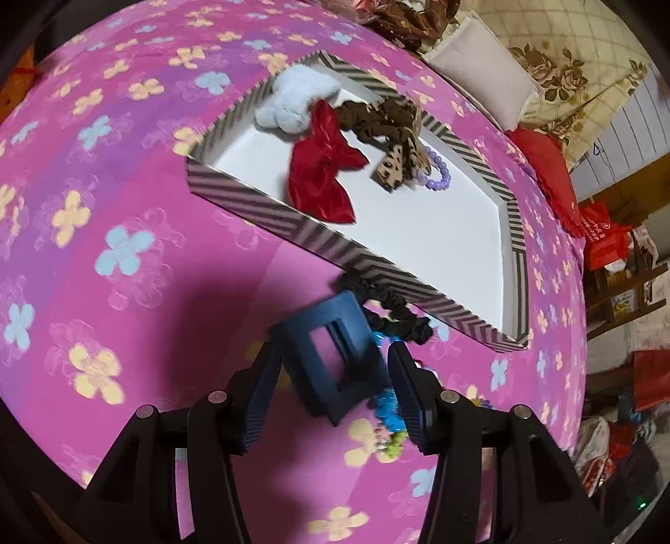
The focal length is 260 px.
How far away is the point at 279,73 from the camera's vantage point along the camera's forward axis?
16.3 centimetres

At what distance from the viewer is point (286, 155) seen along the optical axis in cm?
18.6

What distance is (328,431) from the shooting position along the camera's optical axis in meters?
0.145

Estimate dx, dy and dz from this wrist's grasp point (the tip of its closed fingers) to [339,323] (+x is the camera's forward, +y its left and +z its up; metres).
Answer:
(0.014, -0.003, 0.011)

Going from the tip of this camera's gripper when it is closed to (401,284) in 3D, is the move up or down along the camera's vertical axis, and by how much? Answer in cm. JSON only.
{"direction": "up", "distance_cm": 3.3}

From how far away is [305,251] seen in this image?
17.3 centimetres

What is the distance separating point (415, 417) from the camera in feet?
0.239

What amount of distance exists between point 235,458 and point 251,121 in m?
0.242

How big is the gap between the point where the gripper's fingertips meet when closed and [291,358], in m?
0.024

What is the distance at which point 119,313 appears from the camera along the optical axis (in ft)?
0.364

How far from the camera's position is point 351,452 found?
0.479ft

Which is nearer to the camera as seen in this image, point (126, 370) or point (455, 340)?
point (126, 370)

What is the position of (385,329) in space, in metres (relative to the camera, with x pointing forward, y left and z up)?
(0.169, -0.034, -0.032)

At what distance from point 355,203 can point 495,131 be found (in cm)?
54.8

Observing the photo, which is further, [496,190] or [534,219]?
[534,219]

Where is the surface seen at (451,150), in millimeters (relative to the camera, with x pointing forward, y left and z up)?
(278, -150, 169)

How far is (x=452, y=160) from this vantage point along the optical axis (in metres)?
0.290

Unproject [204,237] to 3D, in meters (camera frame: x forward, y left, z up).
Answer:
(0.146, 0.083, 0.028)

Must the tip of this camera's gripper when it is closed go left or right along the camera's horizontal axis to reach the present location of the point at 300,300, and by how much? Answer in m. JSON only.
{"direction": "left", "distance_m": 0.022}

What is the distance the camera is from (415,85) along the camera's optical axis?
0.353m

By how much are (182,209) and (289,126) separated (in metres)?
0.100

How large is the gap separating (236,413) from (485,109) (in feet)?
3.182

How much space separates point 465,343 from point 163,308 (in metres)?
0.244

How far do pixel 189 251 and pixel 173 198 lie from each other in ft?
0.137

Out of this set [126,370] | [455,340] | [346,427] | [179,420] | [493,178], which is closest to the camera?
[179,420]

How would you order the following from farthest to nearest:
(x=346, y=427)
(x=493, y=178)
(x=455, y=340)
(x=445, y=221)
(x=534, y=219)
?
(x=534, y=219) > (x=493, y=178) > (x=445, y=221) > (x=455, y=340) > (x=346, y=427)
